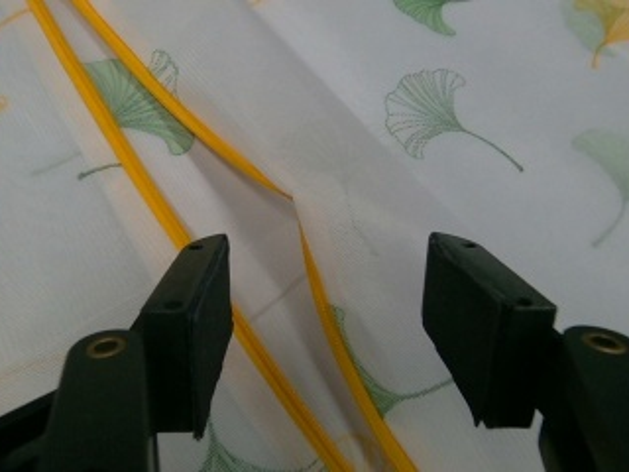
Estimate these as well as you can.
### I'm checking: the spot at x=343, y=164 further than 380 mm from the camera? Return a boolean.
False

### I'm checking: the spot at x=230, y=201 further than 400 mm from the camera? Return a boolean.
False

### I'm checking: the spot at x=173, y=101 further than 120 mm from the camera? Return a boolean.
True

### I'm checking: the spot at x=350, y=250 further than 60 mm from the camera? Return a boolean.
True

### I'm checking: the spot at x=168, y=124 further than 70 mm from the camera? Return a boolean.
True

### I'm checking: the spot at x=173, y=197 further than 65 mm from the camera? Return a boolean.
True

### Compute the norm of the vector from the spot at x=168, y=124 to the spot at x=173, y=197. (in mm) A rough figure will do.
About 32 mm.

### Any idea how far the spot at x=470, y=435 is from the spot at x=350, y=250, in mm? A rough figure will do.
About 69 mm.

